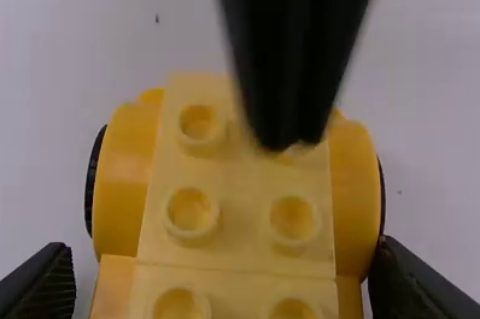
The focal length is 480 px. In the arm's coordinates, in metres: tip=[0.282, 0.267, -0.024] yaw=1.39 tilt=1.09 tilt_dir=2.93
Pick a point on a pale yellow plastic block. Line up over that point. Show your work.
Pale yellow plastic block: pixel (230, 206)
Going straight down, the gripper lands at: (218, 267)
Error right in the picture ≈ 0.001 m
Error up in the picture ≈ 0.002 m
Picture right, in the arm's axes = (cos(yaw), sin(yaw)) = (cos(1.39), sin(1.39)) = (0.180, 0.984)
Picture up, in the arm's axes = (-sin(yaw), cos(yaw)) = (-0.984, 0.180)
Move = error right × picture right + error up × picture up = 0.001 × (0.180, 0.984) + 0.002 × (-0.984, 0.180) = (-0.002, 0.001) m
Target = tip + move = (0.282, 0.267) + (-0.002, 0.001) = (0.280, 0.268) m
Distance to move = √((-0.002)² + 0.001²) = 0.002 m
Lined up already (within 0.02 m)? 0.002 < 0.02, so yes
